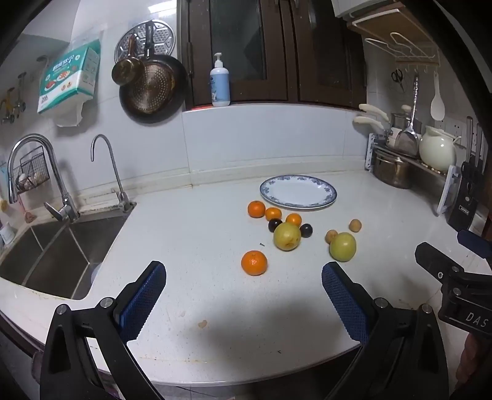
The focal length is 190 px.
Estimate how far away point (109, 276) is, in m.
0.272
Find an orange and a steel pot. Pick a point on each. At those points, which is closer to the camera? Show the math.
Orange: at (253, 261), depth ~ 26.8 cm
Steel pot: at (392, 170), depth ~ 51.5 cm
Compare the depths: 26.8 < 51.5
Closer: orange
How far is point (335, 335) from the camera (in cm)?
17.5
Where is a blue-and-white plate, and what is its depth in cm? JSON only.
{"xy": [299, 192], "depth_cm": 51.4}
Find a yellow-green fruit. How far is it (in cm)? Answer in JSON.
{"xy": [342, 246], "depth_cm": 27.1}
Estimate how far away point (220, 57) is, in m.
0.484
